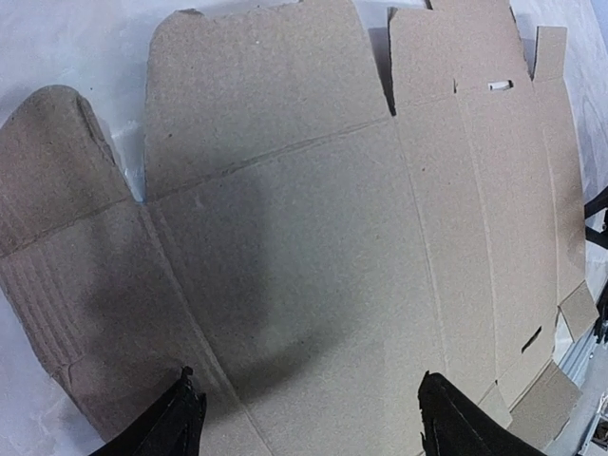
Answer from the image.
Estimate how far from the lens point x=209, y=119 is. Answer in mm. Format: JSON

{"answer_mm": 91}

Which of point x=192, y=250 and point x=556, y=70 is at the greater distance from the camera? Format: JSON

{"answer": "point x=556, y=70"}

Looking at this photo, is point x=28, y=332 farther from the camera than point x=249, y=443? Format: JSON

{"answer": false}

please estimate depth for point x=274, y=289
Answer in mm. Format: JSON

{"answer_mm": 106}

